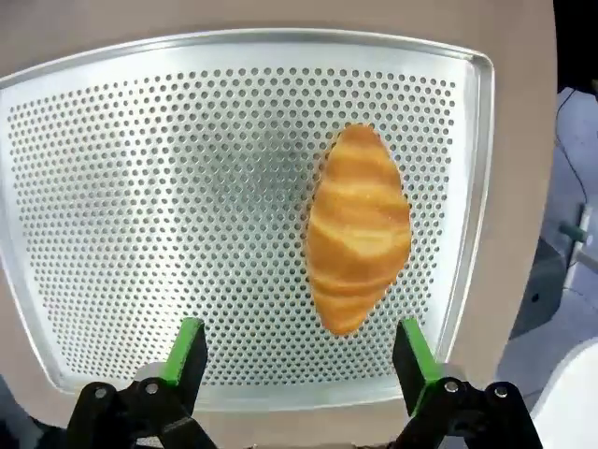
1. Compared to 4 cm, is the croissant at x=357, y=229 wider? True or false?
true
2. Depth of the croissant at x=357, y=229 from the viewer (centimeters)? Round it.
about 19 cm
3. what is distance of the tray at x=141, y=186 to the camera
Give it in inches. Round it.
about 9 in
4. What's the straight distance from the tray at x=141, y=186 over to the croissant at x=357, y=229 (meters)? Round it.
about 0.15 m
